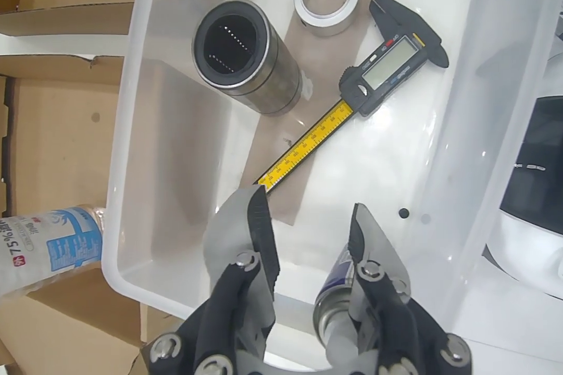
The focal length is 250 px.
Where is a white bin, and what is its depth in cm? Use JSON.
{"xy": [439, 148], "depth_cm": 18.9}
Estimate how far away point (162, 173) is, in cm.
16.7
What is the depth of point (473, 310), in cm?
87.6
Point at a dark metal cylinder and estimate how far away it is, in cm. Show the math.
Position in the image: (240, 56)
Endpoints: (210, 85), (281, 39)
Size in pixels = √((281 − 210)² + (85 − 39)²) = 85 px
Real size ≈ 4.9 cm
Distance from the camera = focal length × real size ÷ size in pixels = 250 × 4.9 ÷ 85 = 14.4 cm
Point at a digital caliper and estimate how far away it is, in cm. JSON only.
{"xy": [411, 42], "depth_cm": 17.0}
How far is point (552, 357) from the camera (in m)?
0.838
